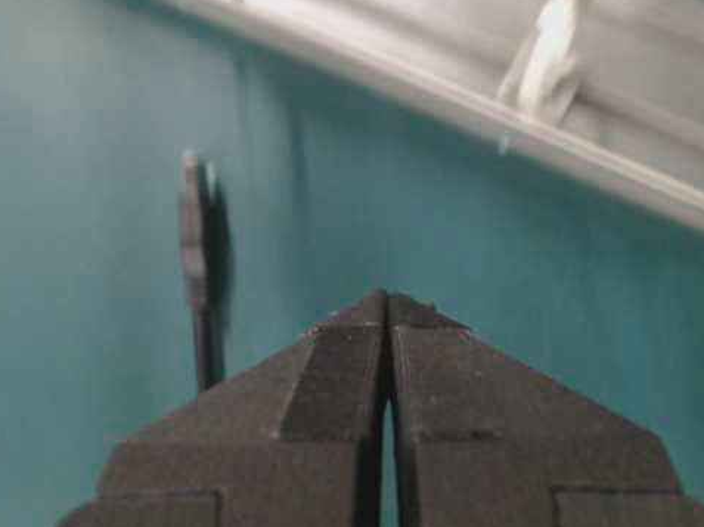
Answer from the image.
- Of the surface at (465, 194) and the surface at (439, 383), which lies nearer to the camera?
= surface at (439, 383)
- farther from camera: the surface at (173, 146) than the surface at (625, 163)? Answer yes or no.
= Yes
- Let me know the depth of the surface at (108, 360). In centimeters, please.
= 31
